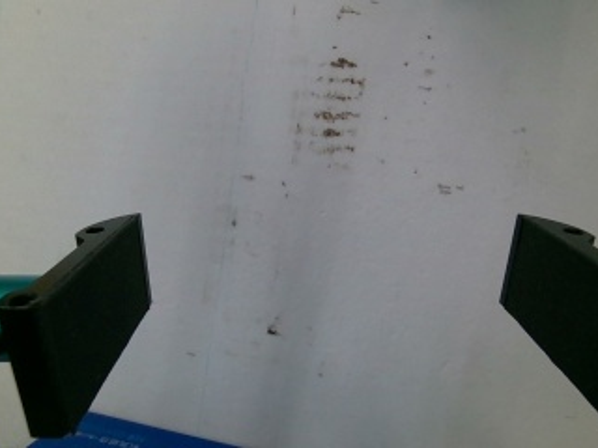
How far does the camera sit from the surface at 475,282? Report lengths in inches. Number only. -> 10.1
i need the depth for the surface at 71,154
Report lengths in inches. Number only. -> 10.6
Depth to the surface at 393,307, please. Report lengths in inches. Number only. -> 10.2
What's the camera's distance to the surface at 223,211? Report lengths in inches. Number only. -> 10.4
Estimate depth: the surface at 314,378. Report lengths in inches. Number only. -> 10.4
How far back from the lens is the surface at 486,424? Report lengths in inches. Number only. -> 10.2
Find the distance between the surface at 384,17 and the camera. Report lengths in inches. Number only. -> 10.1
